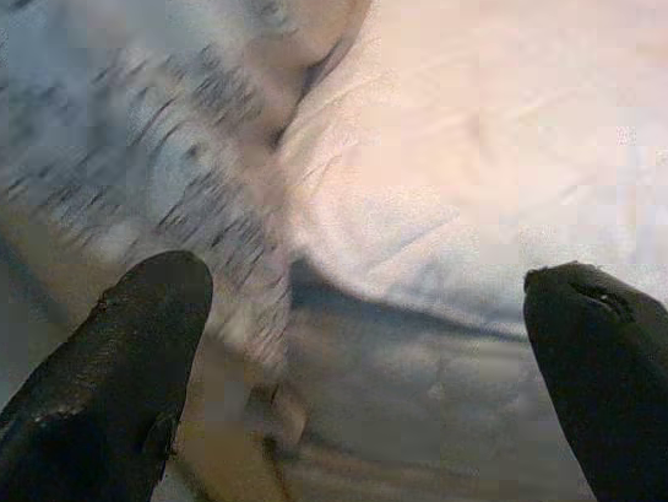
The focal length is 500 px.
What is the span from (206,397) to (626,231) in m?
0.35

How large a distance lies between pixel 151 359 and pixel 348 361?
0.38 metres

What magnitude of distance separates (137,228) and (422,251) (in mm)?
210

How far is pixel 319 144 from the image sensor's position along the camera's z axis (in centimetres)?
46.8

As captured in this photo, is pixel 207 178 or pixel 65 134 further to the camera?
pixel 207 178

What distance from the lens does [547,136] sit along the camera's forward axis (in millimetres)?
440

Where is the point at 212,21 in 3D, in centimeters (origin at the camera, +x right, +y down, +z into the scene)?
(-9.1, -17.2, 36.9)

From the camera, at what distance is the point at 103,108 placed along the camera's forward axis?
253mm

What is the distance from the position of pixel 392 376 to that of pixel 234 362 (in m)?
0.17

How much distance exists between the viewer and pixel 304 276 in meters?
0.39

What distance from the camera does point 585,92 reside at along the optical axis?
48.6cm

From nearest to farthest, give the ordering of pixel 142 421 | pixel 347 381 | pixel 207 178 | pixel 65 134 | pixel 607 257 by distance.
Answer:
pixel 142 421 < pixel 65 134 < pixel 207 178 < pixel 607 257 < pixel 347 381

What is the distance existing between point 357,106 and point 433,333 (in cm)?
24.4

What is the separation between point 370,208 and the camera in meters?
0.40

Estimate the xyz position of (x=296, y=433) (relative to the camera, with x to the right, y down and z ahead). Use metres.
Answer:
(-0.041, 0.196, 0.535)

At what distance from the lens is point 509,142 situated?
43.9 centimetres

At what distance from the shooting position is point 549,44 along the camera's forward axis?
1.857 ft

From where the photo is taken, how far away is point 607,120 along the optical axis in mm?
450

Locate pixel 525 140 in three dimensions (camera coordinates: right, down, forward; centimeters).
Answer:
(16.8, -9.7, 43.8)

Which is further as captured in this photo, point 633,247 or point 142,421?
point 633,247

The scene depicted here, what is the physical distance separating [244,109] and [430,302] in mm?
217

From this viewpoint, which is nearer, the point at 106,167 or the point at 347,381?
the point at 106,167

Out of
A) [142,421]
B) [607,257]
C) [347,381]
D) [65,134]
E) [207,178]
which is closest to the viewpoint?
[142,421]
